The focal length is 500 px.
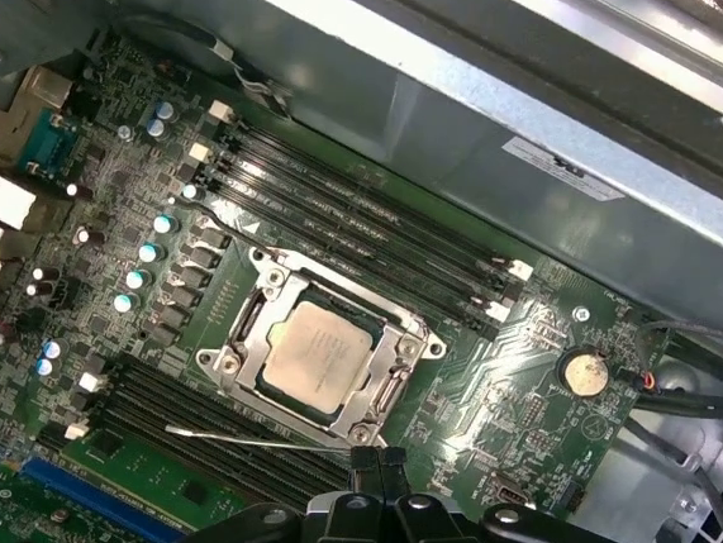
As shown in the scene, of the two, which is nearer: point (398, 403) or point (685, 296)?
point (685, 296)

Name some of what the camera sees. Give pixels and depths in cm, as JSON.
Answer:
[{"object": "thin metal locking lever", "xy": [239, 438], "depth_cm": 23.6}, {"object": "cpu cover", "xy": [388, 390], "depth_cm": 23.2}]

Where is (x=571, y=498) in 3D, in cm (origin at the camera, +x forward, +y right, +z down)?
(23.7, 9.8, 10.6)

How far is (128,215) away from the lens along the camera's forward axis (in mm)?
233

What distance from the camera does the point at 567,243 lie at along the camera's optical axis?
0.20 metres

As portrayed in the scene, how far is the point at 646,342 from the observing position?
23.9 centimetres

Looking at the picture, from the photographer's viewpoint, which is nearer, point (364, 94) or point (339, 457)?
point (364, 94)

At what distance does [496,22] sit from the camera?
8.4 cm

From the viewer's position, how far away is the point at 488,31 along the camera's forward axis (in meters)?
0.08

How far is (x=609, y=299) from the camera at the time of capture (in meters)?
0.24

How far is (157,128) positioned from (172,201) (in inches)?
1.32

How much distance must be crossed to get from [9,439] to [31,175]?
130 millimetres

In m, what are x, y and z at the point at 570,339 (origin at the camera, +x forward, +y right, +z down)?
(0.238, 0.098, 0.032)

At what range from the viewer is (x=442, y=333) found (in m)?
0.24

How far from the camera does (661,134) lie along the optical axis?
85mm

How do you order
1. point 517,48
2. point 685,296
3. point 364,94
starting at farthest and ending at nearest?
point 685,296 → point 364,94 → point 517,48

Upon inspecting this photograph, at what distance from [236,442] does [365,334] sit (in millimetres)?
81

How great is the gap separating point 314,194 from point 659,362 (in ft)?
0.59
